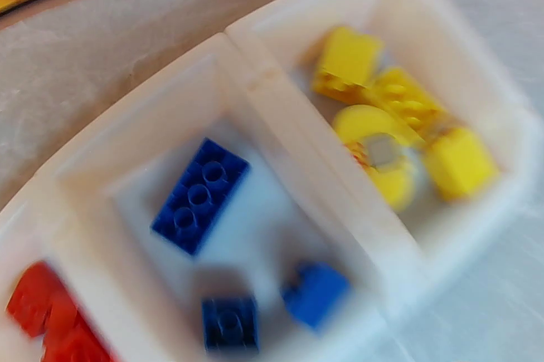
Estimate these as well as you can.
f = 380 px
Question: Along the camera's left-right direction, which way would the blue brick @ 228,318 have to move to get closer to the yellow lego @ 350,55: right or left?
Answer: Right.

Question: Ranked by vertical place in the image, with rank 1 nearest the top edge, which of the blue brick @ 228,318 or the dark blue lego @ 201,194 has the lower-numbered rank?
Answer: The dark blue lego.

Question: If the picture were mirrored top-to-bottom, would the dark blue lego @ 201,194 then sit nearer the bottom edge than the yellow lego @ 350,55?
Answer: No.

Question: To get the yellow lego @ 350,55 sliding toward the blue brick @ 228,318, which side of it do I hit, left or right, camera view?
Answer: Right.

